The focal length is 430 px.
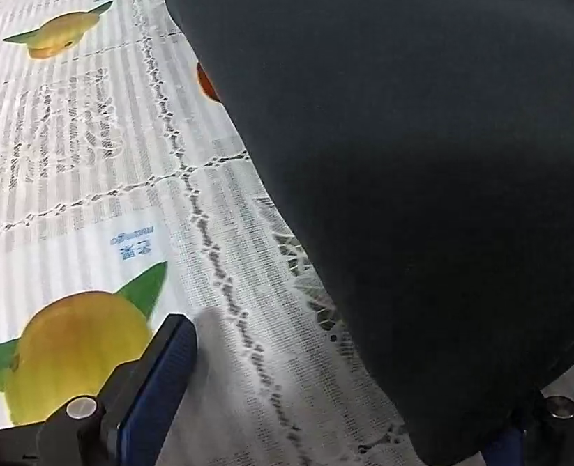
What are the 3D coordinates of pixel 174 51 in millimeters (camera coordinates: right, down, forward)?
(-65, -100, 220)

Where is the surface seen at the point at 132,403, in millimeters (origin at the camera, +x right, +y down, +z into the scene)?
(-32, 35, 80)

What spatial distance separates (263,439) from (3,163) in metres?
0.163

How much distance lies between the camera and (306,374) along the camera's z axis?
12.1cm

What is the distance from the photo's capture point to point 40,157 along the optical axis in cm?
16.9

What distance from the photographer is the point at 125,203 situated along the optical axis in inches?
6.13

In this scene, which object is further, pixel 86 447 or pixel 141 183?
pixel 141 183

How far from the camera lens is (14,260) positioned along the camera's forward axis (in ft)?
0.453

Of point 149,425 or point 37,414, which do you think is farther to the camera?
point 37,414

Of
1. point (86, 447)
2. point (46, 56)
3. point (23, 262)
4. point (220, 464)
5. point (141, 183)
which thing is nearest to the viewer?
point (86, 447)

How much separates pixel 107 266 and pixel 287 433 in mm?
81

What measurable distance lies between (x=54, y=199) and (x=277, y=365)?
10.9 centimetres

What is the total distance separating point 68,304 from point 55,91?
13.0 cm

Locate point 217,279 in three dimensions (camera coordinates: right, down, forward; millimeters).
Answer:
(-22, 15, 138)

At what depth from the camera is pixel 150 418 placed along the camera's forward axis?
0.276ft

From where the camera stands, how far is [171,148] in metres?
0.174

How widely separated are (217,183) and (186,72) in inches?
3.21

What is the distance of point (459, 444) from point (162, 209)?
124mm

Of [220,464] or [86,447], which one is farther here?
[220,464]

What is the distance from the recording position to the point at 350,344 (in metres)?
0.127

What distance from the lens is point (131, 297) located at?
133mm

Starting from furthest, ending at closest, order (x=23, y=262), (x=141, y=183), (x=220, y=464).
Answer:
(x=141, y=183) → (x=23, y=262) → (x=220, y=464)

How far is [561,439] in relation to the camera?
2.46 inches
